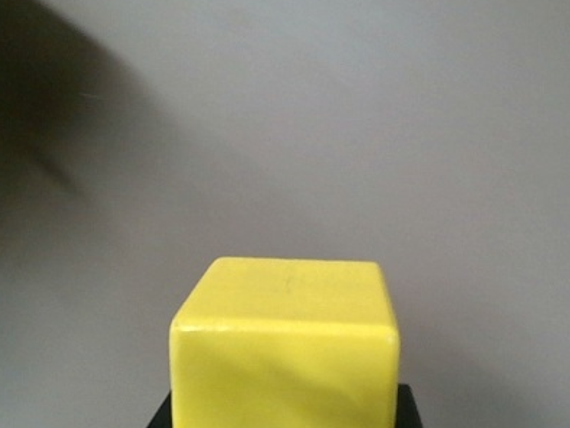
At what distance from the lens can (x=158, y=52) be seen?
1.276ft

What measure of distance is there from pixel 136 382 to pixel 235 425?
1.004 feet

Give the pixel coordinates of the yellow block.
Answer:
(285,392)

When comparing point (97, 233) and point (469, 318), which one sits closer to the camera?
point (469, 318)

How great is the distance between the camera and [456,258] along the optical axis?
1.154 feet

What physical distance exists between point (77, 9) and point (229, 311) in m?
0.345

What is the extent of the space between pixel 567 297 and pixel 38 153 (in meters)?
0.373

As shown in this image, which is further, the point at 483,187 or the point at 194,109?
the point at 194,109

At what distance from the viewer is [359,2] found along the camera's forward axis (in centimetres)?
35.7

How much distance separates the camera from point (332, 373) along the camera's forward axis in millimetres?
120

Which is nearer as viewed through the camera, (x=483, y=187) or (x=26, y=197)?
(x=483, y=187)

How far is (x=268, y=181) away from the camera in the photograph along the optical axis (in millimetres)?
377

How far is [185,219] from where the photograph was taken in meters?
0.391

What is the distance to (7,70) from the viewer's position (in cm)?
41.4

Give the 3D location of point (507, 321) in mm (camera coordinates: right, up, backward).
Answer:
(142, -69, -347)

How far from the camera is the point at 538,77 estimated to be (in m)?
0.334

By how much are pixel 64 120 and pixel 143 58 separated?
2.88 inches

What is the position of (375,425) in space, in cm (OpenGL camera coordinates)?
(2.0, -4.7, -12.1)
